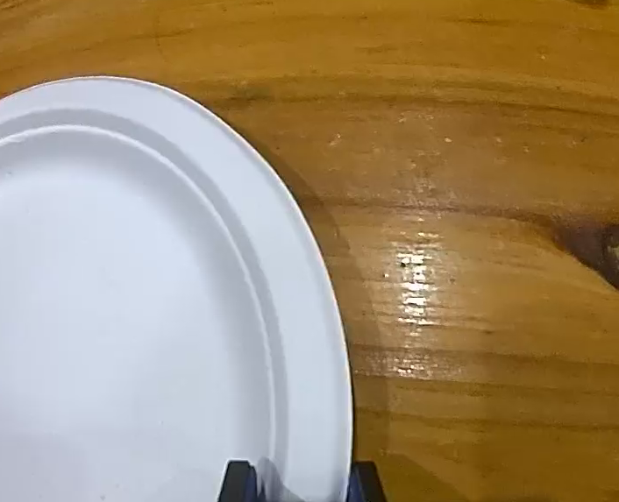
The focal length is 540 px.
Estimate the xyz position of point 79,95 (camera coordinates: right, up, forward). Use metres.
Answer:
(-0.074, 0.053, 0.160)

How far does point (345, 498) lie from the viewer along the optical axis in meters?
0.107

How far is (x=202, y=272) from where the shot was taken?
0.144 meters

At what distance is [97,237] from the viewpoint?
157mm

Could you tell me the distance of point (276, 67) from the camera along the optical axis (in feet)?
0.573

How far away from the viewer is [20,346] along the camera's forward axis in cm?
15.4

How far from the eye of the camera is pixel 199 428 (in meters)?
0.133

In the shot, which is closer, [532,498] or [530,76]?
[532,498]

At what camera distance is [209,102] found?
0.573ft

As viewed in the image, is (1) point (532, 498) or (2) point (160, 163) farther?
(2) point (160, 163)

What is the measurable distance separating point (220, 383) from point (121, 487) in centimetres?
4.3

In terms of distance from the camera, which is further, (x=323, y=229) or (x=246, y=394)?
(x=323, y=229)

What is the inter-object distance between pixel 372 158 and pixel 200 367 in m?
0.078

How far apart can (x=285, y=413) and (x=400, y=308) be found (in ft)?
0.143

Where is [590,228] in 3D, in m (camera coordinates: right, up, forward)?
(0.080, 0.009, 0.139)

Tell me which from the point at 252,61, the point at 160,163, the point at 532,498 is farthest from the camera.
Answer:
the point at 252,61

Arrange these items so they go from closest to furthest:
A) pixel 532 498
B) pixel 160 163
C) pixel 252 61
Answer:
pixel 532 498, pixel 160 163, pixel 252 61

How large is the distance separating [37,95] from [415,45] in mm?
129

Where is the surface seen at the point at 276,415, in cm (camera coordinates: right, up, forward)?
(-0.8, -3.8, 11.9)

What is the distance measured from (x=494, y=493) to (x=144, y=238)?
121 millimetres

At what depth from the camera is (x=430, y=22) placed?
0.560 ft

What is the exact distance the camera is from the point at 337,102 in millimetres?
165

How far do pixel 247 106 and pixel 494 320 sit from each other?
0.333 feet
